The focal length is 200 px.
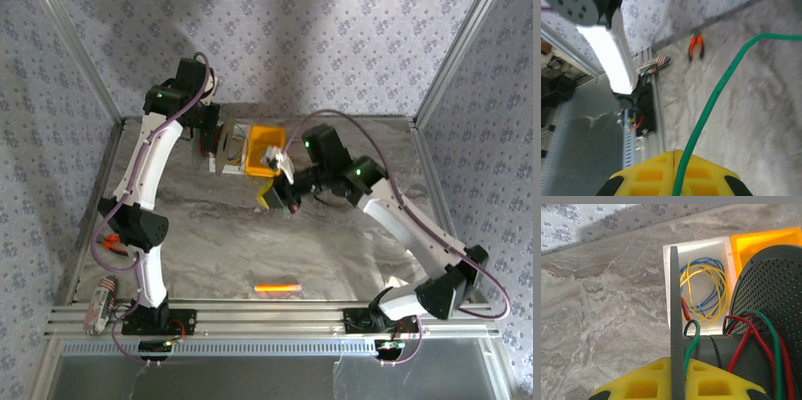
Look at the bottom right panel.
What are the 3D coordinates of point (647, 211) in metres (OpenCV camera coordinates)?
(-0.054, -0.201, 0.431)

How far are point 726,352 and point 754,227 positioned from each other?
1.279 ft

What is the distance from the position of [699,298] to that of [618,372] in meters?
0.219

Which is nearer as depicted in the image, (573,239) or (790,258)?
(790,258)

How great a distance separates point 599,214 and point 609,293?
16.8cm

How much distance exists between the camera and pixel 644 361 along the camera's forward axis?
1.313 feet

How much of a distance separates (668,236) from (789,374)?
0.400m

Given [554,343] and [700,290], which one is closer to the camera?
[700,290]

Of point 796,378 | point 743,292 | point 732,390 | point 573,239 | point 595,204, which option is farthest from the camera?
point 573,239

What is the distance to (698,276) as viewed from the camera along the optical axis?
0.404 m

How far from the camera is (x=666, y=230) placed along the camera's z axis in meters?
0.452

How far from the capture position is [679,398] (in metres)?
0.054

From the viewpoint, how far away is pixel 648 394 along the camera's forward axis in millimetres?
77

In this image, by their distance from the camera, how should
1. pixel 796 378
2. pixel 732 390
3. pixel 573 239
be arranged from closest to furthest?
pixel 732 390 < pixel 796 378 < pixel 573 239

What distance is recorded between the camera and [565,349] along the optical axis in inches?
16.86

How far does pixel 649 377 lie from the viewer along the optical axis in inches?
2.90

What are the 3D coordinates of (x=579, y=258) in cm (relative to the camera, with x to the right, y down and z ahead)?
(-21.9, -10.3, 46.9)

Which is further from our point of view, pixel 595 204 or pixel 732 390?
pixel 595 204

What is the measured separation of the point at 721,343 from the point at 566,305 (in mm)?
421

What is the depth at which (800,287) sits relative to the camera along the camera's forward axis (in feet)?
0.323

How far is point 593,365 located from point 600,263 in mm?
226

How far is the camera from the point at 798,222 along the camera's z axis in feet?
1.353

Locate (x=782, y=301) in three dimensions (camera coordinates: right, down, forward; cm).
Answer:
(6.4, 0.0, 11.4)
